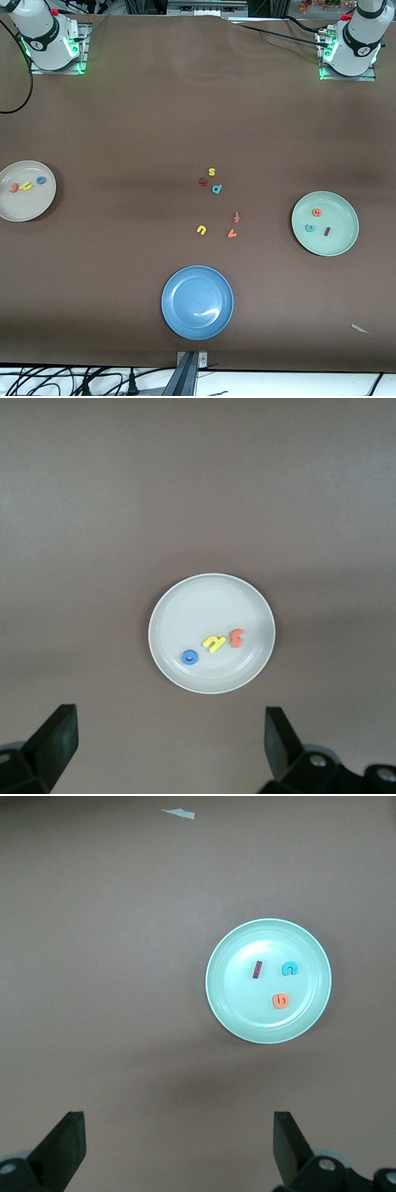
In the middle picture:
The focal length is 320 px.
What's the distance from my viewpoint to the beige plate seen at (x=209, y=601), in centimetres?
The depth of the beige plate seen at (x=209, y=601) is 50.7 cm.
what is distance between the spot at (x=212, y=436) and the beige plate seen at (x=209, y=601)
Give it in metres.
The Euclidean distance from the spot at (x=212, y=436) to the beige plate seen at (x=209, y=601) measures 0.244 m.
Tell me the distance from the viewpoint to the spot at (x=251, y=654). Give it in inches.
The z-distance from the camera to the spot at (x=251, y=654) is 20.6 in.
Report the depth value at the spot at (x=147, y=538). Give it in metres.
Relative to the camera, the spot at (x=147, y=538) sits at a depth of 0.486 m.
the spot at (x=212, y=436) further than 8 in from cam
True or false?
True
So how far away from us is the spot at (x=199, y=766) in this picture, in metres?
In camera coordinates, the spot at (x=199, y=766) has a depth of 0.572 m.
